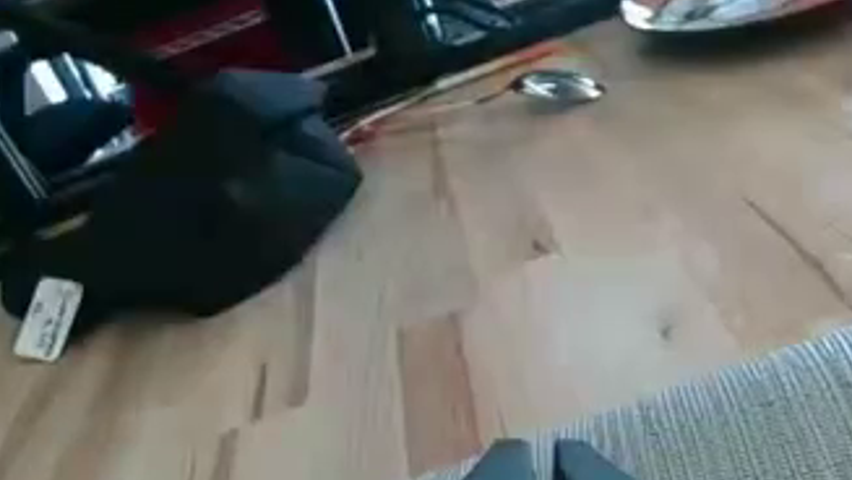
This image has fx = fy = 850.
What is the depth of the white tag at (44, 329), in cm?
54.3
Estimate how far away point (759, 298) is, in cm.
33.1
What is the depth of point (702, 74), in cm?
53.6
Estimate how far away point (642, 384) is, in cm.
31.1
